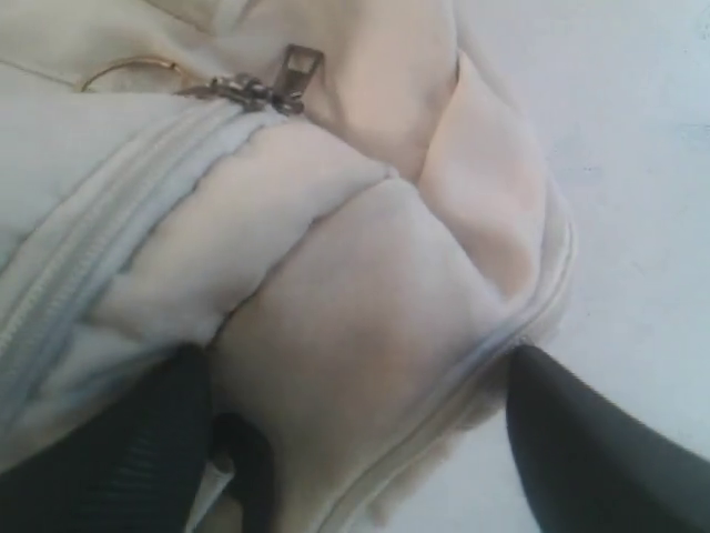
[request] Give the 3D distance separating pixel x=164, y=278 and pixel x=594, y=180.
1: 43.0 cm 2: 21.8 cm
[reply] 2
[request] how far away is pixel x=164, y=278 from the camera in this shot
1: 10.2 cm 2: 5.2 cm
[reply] 1
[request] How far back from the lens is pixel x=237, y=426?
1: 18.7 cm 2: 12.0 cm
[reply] 2
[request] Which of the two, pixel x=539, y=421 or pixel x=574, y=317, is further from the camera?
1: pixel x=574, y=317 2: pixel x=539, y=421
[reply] 1
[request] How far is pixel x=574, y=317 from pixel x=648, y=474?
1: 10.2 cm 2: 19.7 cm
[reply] 2
